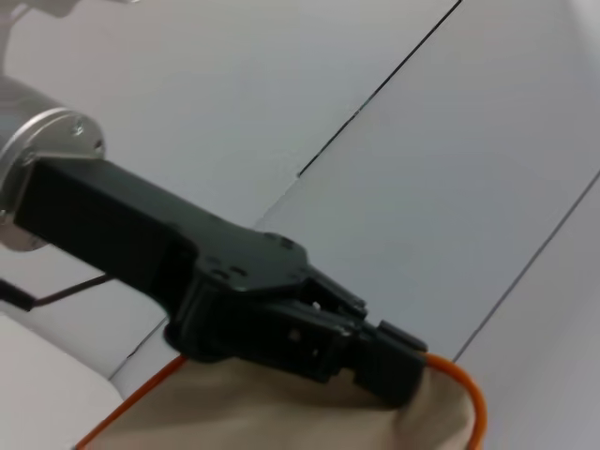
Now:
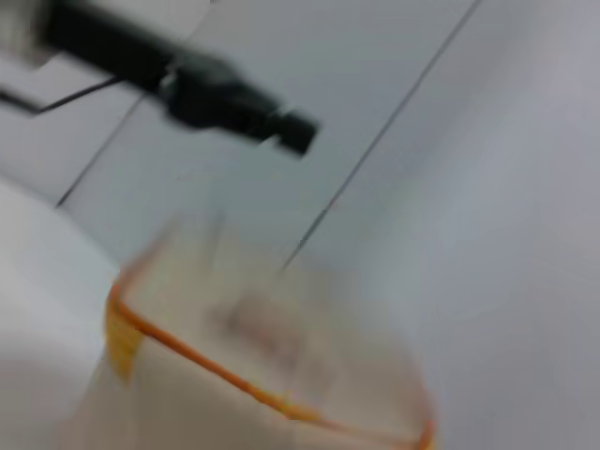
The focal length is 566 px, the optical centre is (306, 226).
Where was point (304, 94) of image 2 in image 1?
[378, 281]
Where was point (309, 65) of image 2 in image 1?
[387, 250]
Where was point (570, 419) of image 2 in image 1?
out of view
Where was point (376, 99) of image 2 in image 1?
[463, 295]
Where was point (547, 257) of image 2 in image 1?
out of view
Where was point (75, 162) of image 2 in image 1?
[127, 336]
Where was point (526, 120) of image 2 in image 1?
out of view
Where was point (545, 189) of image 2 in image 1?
out of view
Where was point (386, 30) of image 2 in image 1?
[476, 219]
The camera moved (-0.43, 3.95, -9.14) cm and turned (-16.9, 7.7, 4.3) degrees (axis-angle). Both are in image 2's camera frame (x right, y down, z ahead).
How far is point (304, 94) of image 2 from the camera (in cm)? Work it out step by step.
Same point in image 1: (378, 281)
Lens distortion: small
Corrected for the turn = (378, 281) rotated by (16.9, -7.7, -4.3) degrees = (299, 110)
Disparity in y = 110 - 94 = 16 px
Pixels from centre = 110 - 226 = -116 px
Depth = (focal length * move down - pixels from centre * move ahead) / disparity = (566 * 3.95 - (-116) * (-9.14)) / 16 = (2235.7 - 1060.24) / 16 = 1175.46 / 16 = 73.5 cm
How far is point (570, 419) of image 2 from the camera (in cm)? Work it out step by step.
Same point in image 1: out of view, so can't triangulate
Estimated depth: about 52.1 cm
